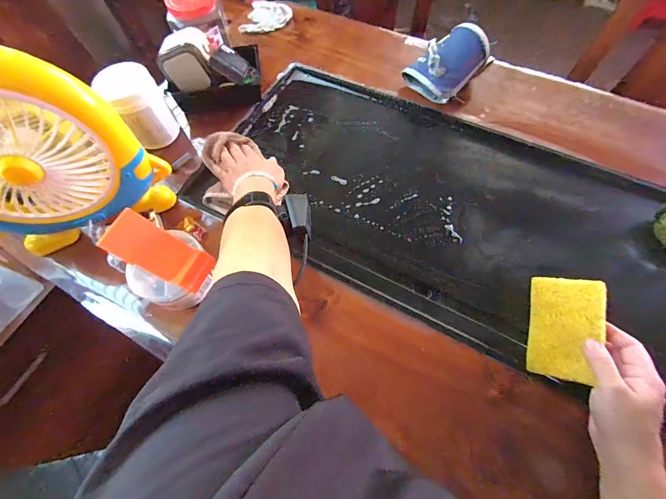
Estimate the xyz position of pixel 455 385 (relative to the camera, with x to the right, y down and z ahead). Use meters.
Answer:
(0.158, 0.177, 0.395)

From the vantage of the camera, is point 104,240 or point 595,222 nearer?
point 104,240

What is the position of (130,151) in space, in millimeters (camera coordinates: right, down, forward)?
(-283, -137, 425)

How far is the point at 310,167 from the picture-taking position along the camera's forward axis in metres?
0.56

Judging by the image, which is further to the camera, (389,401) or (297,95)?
(297,95)

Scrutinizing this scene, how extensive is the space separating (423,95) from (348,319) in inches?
18.73

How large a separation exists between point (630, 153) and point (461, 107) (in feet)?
1.10

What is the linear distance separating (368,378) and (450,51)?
609mm

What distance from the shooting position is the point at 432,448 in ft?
1.23

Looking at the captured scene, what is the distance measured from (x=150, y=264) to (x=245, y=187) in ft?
0.54

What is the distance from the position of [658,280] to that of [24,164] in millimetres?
931

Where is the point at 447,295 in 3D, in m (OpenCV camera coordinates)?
(0.174, 0.070, 0.461)

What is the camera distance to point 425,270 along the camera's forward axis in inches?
18.82

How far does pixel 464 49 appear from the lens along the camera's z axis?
1.888ft

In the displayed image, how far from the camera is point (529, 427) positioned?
1.177 feet

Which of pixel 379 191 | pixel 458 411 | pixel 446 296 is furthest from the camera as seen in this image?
pixel 379 191

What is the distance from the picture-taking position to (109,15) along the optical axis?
1.06m

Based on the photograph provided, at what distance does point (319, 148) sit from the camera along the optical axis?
58.2cm

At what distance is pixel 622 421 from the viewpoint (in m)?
0.32

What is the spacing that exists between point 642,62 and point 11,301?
5.811ft

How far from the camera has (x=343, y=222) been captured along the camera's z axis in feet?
1.68

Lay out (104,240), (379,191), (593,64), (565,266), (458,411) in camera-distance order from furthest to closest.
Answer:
(593,64) > (565,266) > (379,191) > (458,411) > (104,240)
